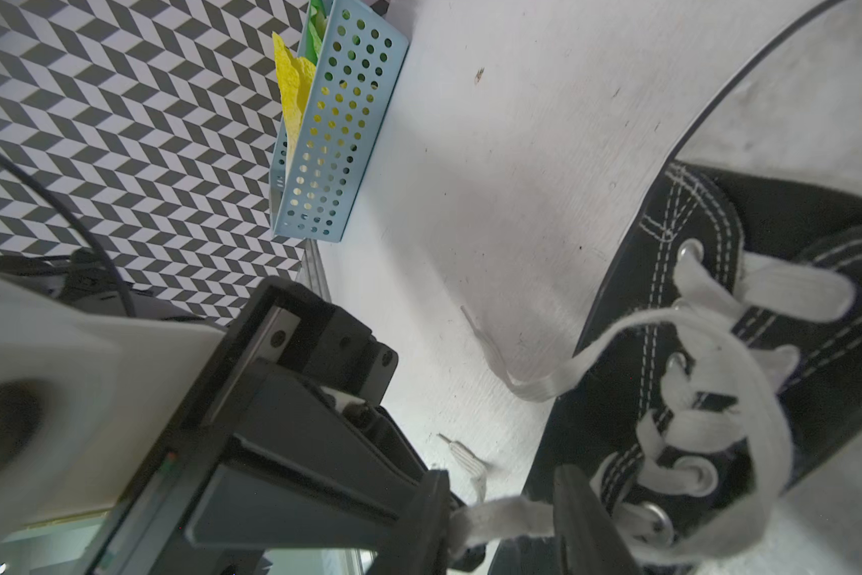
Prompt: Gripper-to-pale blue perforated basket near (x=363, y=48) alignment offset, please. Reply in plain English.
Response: The move is 119 mm left and 133 mm up.

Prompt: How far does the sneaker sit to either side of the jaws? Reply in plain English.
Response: Just about 71 mm right.

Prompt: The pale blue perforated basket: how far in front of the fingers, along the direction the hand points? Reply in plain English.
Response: Roughly 355 mm.

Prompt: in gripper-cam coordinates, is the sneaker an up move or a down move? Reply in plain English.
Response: Camera frame says up.

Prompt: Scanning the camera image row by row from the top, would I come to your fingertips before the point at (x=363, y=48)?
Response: No.

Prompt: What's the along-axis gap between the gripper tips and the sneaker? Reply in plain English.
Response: Close to 13 mm.

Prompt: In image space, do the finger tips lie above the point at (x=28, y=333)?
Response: No.

